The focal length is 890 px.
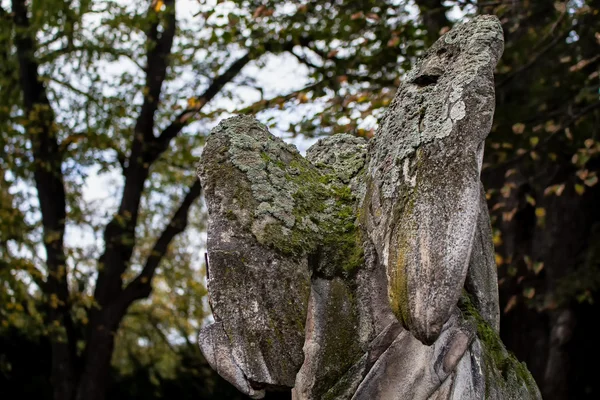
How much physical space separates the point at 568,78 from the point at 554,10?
834 millimetres

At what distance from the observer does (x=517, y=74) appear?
8984mm

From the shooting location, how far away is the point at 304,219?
9.08ft

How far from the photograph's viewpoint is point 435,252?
2297mm

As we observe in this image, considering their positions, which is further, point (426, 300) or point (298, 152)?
point (298, 152)

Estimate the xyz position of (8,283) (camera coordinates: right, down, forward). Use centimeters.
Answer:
(-360, 103, 1102)

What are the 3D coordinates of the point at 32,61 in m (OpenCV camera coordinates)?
(-3.45, -1.78, 11.49)

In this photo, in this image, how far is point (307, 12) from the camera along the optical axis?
9.40 m

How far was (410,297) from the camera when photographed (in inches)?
90.9

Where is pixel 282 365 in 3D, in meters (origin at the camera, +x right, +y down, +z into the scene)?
(-0.05, 0.47, 2.52)

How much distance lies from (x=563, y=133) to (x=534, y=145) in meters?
0.92

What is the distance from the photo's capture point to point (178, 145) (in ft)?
44.1

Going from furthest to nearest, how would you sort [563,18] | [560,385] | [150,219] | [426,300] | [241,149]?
[150,219] → [560,385] → [563,18] → [241,149] → [426,300]

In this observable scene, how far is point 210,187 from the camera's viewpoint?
2.74 metres

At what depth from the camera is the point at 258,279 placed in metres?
2.58

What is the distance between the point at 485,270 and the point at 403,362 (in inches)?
21.5

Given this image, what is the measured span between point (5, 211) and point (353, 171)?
28.9 ft

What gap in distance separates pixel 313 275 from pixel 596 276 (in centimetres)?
700

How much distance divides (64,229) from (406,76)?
30.9 feet

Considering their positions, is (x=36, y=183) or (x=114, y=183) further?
(x=114, y=183)

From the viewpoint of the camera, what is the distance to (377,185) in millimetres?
2637

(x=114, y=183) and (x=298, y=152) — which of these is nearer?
(x=298, y=152)

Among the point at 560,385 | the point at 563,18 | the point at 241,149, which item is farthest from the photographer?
the point at 560,385
